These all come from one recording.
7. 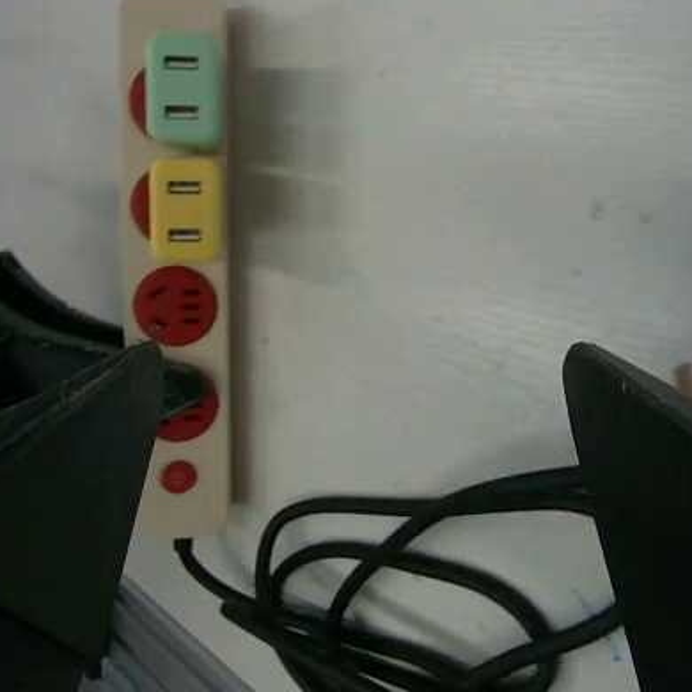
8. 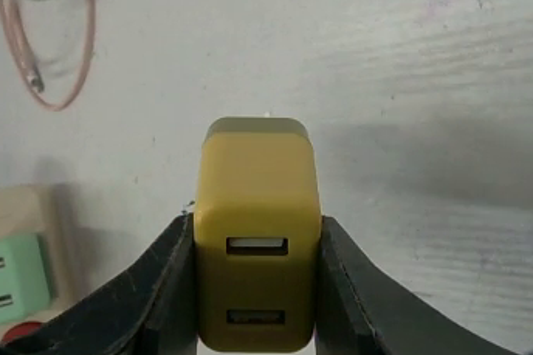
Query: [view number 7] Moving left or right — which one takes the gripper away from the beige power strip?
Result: Right
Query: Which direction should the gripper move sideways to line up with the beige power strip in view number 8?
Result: Left
